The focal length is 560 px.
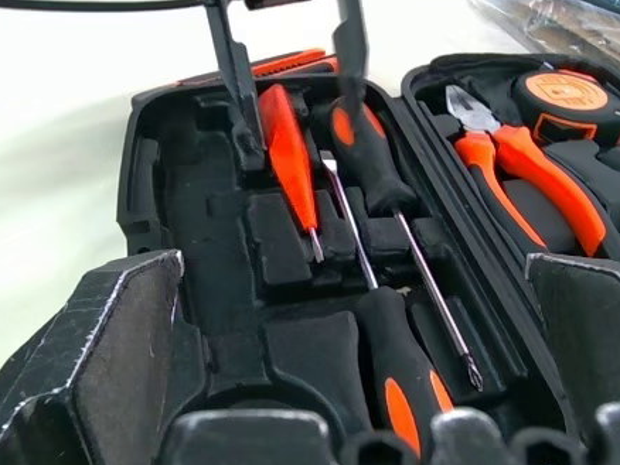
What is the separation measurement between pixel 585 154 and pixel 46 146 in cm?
29.4

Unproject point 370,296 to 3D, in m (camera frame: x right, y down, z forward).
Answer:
(0.024, 0.025, 0.221)

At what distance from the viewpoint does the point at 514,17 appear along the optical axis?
0.429 metres

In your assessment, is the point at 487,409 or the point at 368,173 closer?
the point at 487,409

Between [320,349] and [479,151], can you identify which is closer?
[320,349]

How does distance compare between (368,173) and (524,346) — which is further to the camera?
(368,173)

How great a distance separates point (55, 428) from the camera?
2.24 inches

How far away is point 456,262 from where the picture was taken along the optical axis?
0.769 feet

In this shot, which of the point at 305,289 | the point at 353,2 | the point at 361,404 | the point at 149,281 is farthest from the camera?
the point at 353,2

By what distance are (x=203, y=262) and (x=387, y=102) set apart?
0.453 ft

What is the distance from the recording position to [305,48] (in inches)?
16.04

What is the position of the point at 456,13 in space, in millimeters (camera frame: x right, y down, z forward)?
(120, -180, 460)

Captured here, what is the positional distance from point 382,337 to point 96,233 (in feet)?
0.489

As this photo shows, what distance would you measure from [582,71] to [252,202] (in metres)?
0.235

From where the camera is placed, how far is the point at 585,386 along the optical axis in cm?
8.1

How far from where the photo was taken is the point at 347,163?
0.934 ft

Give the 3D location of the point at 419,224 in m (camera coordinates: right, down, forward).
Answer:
(0.049, -0.004, 0.250)

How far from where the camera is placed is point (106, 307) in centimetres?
6.9

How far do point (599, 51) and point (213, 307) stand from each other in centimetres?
31.4

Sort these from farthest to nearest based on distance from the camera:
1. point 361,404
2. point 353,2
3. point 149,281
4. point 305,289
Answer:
point 353,2 > point 305,289 > point 361,404 > point 149,281

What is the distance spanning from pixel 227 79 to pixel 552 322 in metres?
0.212

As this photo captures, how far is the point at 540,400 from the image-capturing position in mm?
193

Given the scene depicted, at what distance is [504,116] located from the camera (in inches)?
12.31
